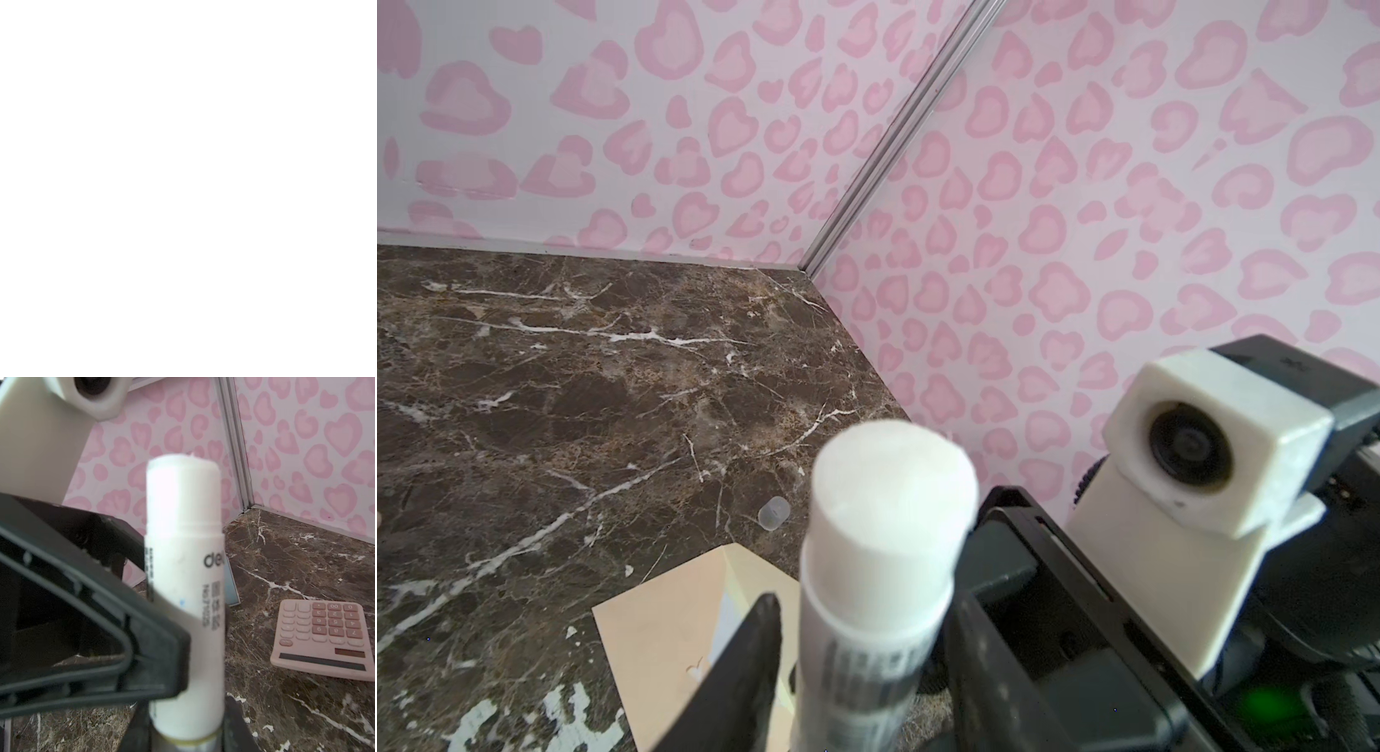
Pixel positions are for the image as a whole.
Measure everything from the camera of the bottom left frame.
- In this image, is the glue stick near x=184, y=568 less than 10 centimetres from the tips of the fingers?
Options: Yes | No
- Yes
